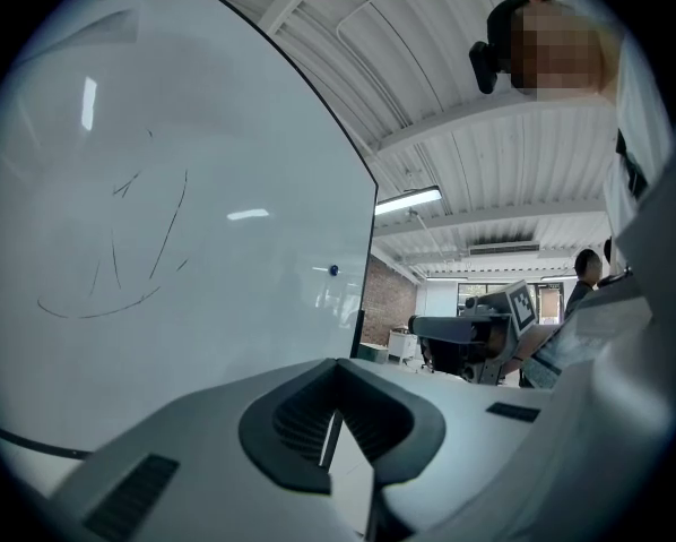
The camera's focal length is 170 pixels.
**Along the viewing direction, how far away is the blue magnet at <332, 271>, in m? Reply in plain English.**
The range from the camera to the blue magnet at <332, 271> is 0.54 metres.

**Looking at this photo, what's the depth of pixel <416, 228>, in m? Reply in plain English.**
The camera depth at pixel <416, 228> is 3.27 metres.

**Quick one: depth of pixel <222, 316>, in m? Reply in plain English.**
Relative to the camera, pixel <222, 316> sits at a depth of 0.26 metres.

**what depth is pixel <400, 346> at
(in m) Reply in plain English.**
By my estimate, pixel <400, 346> is 4.29 metres from the camera.

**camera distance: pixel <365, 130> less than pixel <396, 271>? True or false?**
true

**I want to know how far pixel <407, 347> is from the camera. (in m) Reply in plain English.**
The distance from the camera to pixel <407, 347> is 4.29 metres.

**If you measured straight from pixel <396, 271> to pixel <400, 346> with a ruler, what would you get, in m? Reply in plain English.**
Pixel <400, 346> lies at a distance from pixel <396, 271> of about 2.14 metres.

